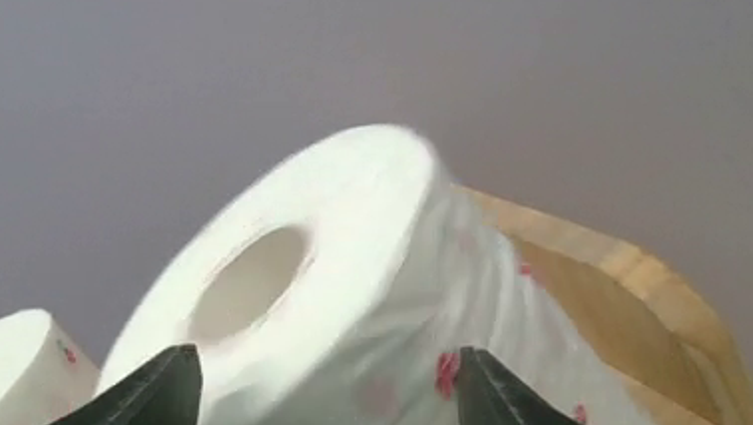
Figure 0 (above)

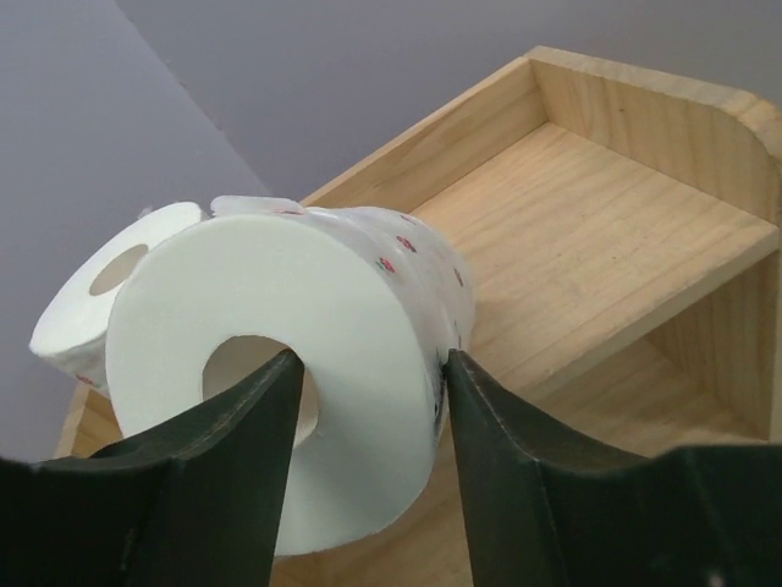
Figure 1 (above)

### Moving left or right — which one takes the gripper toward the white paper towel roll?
left

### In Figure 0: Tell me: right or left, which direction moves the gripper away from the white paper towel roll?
right

